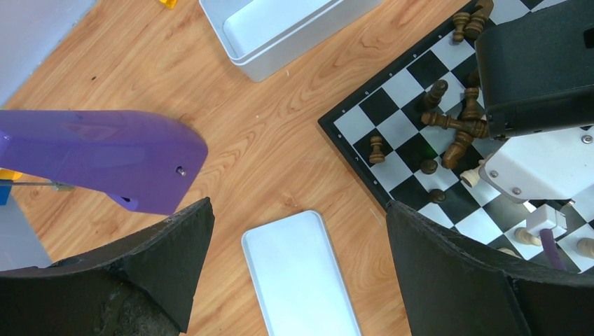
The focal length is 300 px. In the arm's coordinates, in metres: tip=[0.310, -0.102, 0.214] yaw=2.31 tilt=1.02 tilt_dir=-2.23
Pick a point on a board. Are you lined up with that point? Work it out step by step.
Board: at (380, 112)
Going straight down, the gripper lands at: (345, 205)
Offset right in the picture ~ 0.040 m
Offset up in the picture ~ 0.100 m
Picture right, in the arm's axes = (cos(yaw), sin(yaw)) = (cos(2.31), sin(2.31)) = (-0.674, 0.739)
Picture up, in the arm's axes = (-sin(yaw), cos(yaw)) = (-0.739, -0.674)
Move = offset right * picture right + offset up * picture up = 0.040 * (-0.674, 0.739) + 0.100 * (-0.739, -0.674) = (-0.101, -0.038) m
Goal = tip + move = (0.310, -0.102) + (-0.101, -0.038) = (0.209, -0.140) m
Distance to move = sqrt((-0.101)**2 + (-0.038)**2) = 0.108 m
Lined up (within 0.02 m)? 0.108 >= 0.02, so no
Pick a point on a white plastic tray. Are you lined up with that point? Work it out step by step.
White plastic tray: at (302, 295)
Going straight down, the gripper lands at: (345, 205)
Offset right in the picture ~ -0.050 m
Offset up in the picture ~ -0.104 m
Picture right, in the arm's axes = (cos(yaw), sin(yaw)) = (cos(2.31), sin(2.31)) = (-0.674, 0.739)
Picture up, in the arm's axes = (-sin(yaw), cos(yaw)) = (-0.739, -0.674)
Move = offset right * picture right + offset up * picture up = -0.050 * (-0.674, 0.739) + (-0.104) * (-0.739, -0.674) = (0.111, 0.033) m
Goal = tip + move = (0.310, -0.102) + (0.111, 0.033) = (0.421, -0.069) m
Distance to move = sqrt(0.111**2 + 0.033**2) = 0.116 m
Lined up (within 0.02 m)? 0.116 >= 0.02, so no
